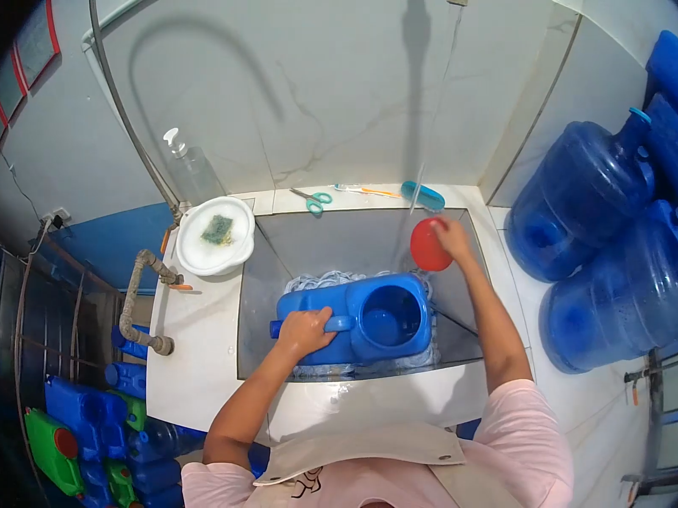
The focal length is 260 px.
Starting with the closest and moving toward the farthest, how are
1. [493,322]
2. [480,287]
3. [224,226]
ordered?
[493,322] → [480,287] → [224,226]

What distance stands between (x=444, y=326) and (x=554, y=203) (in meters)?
0.60

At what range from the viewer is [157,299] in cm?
54.5

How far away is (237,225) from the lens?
1.886ft

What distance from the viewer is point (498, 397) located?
246 millimetres

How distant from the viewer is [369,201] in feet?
2.17

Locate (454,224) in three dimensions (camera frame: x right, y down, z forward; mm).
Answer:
(233, -61, 491)

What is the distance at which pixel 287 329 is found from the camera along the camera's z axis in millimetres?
444

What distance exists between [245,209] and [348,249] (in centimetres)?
45.4

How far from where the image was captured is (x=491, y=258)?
578 mm

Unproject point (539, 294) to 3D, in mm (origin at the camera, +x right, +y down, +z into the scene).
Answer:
(508, 105, 517)

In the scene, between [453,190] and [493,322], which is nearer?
[493,322]

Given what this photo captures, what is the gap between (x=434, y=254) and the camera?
547mm

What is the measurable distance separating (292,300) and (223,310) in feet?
0.55

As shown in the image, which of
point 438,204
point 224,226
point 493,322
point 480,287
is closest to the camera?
point 493,322

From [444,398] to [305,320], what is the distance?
31.9 centimetres

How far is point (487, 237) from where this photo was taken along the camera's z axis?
1.991ft

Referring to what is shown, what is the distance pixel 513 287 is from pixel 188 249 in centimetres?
78.3

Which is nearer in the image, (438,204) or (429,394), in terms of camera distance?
(429,394)

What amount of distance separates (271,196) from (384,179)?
30.9 centimetres

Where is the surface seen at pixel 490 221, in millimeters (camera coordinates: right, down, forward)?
(415, -92, 631)

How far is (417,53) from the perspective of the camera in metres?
0.37

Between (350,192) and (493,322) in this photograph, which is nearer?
(493,322)
